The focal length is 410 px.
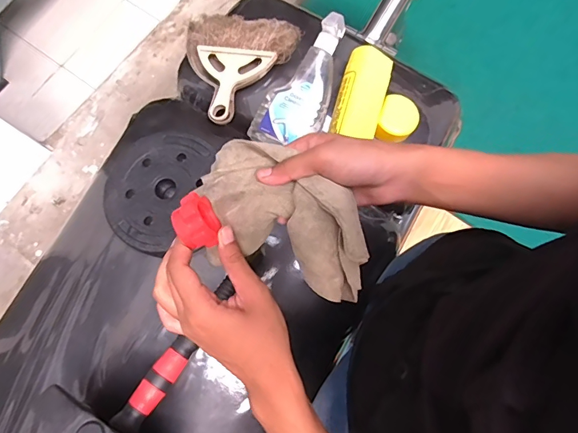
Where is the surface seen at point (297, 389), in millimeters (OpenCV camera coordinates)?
(6, 123, 294)

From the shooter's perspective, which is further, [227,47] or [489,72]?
[489,72]

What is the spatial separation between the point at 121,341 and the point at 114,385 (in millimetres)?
55

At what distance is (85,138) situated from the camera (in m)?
1.252

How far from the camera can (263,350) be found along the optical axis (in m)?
0.294

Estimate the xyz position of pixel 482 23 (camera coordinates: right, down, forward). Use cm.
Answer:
(62.5, -62.7, 136.1)

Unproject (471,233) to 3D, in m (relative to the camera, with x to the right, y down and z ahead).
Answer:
(0.191, 0.018, 0.440)

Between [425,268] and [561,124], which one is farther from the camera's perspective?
[561,124]

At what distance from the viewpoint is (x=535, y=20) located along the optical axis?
137.4 centimetres

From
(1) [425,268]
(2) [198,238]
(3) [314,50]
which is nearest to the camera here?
(2) [198,238]

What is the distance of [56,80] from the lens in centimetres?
161.1

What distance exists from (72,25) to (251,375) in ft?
6.045

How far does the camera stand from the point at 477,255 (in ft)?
1.268

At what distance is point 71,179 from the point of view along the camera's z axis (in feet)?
3.995

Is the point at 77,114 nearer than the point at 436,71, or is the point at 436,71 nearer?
the point at 77,114

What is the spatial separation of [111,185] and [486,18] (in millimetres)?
1328

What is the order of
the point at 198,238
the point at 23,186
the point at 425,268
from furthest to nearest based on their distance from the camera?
the point at 23,186
the point at 425,268
the point at 198,238

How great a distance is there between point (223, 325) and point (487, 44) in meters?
1.460

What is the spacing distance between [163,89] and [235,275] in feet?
3.814

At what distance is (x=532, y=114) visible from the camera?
1379 millimetres

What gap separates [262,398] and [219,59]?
52.1 centimetres

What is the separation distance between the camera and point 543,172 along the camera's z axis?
0.332m

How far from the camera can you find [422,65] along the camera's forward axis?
4.591ft
